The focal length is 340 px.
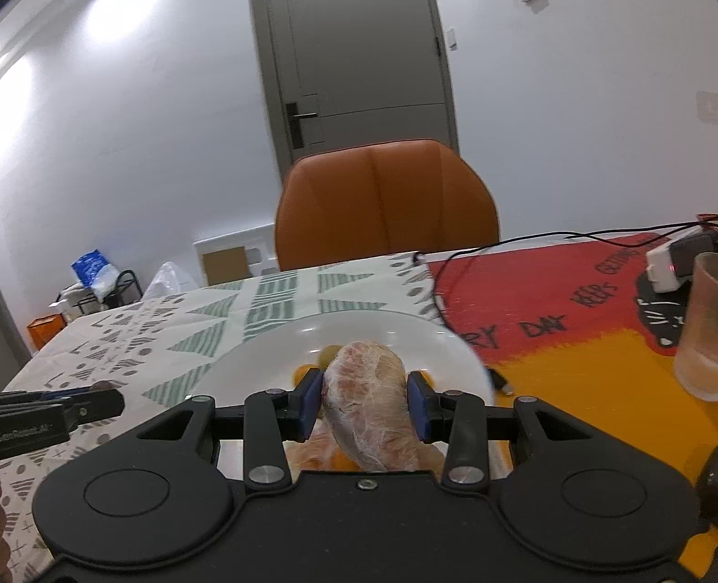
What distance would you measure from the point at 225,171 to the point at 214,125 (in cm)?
25.0

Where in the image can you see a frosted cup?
[704,327]

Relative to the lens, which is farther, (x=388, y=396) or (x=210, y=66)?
(x=210, y=66)

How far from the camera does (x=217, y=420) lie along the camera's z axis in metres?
0.083

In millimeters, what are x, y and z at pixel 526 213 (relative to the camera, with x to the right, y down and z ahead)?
(581, -274, 1063)

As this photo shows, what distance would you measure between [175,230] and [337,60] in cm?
120.0

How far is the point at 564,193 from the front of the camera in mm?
810

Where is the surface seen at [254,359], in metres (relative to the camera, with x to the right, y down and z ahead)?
(-0.086, 0.055, 0.268)

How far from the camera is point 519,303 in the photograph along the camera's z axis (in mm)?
338

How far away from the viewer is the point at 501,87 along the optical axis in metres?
0.973

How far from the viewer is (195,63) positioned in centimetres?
126.8

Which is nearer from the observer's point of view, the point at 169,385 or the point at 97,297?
the point at 169,385

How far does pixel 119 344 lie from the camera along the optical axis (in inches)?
15.03

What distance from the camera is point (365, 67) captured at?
1366 mm

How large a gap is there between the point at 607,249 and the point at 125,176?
80.57 inches

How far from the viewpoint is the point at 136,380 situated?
29.5 centimetres

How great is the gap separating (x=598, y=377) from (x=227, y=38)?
1861 mm

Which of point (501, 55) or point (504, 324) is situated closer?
point (504, 324)
